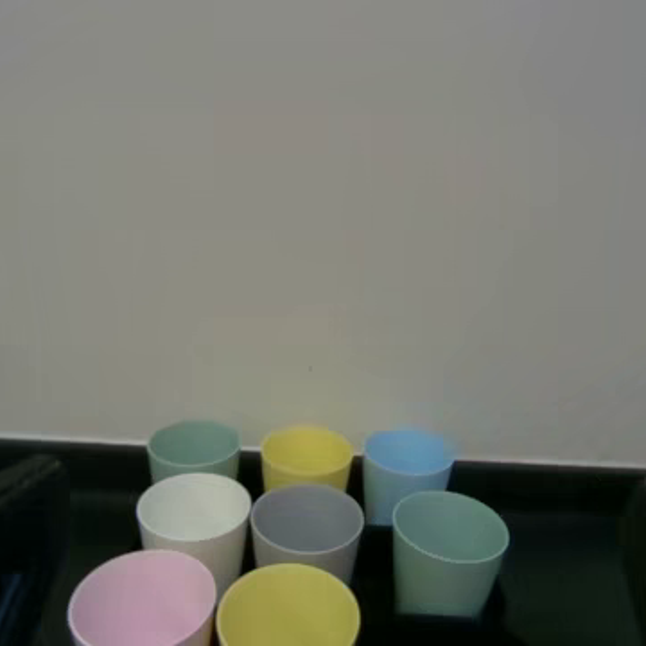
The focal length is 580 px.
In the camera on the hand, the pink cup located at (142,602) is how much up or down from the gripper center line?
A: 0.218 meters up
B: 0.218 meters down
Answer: B
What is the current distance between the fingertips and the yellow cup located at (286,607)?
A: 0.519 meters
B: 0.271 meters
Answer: B
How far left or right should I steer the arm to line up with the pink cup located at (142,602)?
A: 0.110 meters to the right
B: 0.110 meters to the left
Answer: B
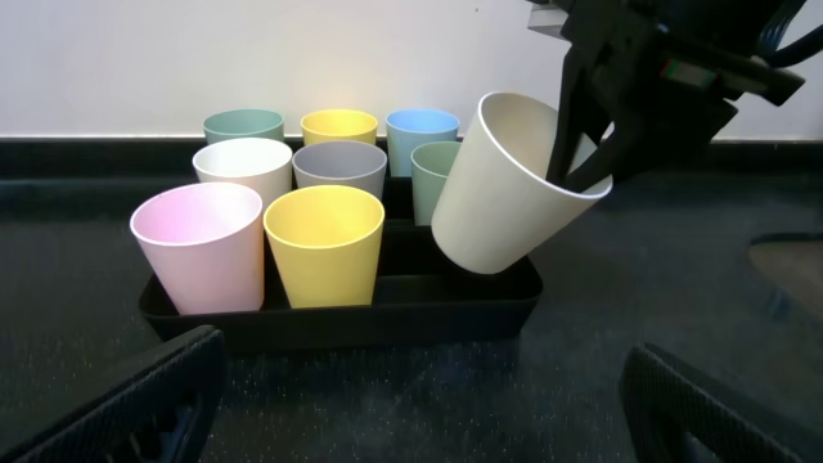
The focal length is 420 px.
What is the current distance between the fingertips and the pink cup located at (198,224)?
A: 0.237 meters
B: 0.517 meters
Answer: A
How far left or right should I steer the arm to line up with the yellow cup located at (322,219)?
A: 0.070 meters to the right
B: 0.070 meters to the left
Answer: B
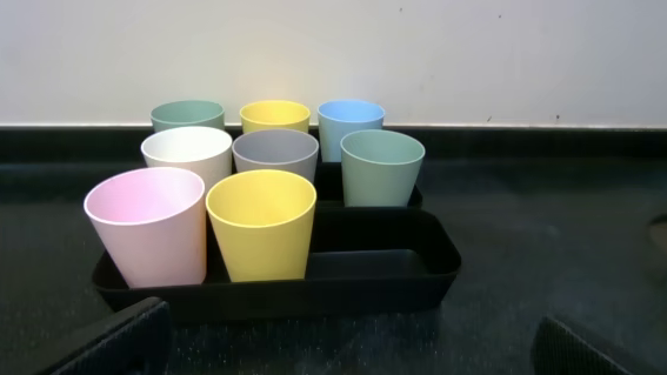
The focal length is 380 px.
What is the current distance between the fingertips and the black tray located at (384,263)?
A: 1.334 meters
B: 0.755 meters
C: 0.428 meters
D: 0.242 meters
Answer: D
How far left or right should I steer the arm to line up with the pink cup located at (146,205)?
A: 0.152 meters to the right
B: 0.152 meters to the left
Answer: B
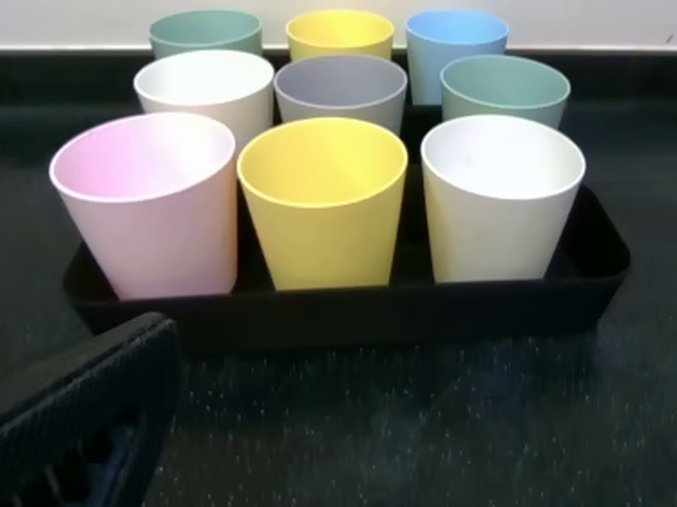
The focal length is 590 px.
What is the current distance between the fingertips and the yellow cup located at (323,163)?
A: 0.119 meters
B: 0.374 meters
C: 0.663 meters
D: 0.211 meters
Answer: D
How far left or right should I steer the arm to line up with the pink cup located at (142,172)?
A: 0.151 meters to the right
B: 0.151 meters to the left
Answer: B
